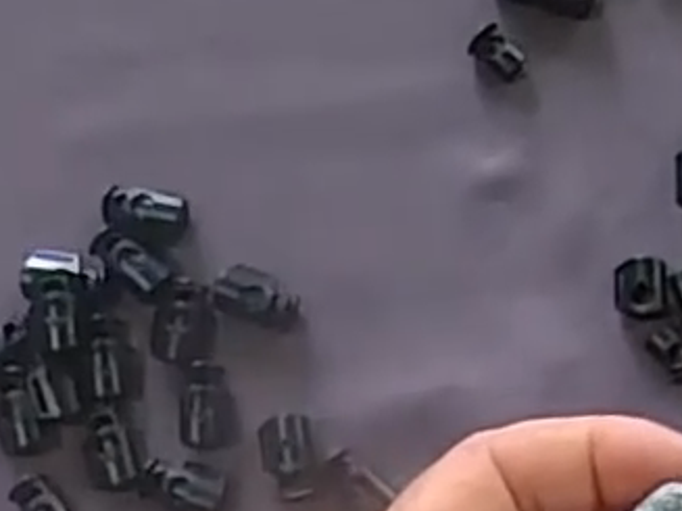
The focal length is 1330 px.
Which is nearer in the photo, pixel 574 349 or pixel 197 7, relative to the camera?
pixel 574 349

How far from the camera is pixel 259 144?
34.5 centimetres

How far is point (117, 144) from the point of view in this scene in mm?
348

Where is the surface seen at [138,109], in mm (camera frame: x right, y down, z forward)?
(-51, -37, 351)

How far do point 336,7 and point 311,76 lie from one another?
0.020m

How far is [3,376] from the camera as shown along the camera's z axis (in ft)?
1.091

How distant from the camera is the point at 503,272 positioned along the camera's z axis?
0.329m

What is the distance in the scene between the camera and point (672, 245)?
32.5 centimetres

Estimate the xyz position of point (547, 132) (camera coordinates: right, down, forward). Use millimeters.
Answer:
(52, -31, 336)

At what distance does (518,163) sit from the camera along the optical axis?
1.097 ft

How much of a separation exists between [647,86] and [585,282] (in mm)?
54

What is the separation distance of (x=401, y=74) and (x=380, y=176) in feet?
0.090

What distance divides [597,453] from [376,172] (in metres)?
0.125

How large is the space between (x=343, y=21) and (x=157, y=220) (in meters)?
0.070

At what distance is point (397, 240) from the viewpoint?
0.335m

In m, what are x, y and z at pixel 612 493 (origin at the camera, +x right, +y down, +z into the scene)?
(0.049, 0.043, 0.235)

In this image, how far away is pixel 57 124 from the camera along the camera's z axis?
350 millimetres

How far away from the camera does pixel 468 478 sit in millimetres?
234

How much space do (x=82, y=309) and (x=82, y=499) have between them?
46 mm
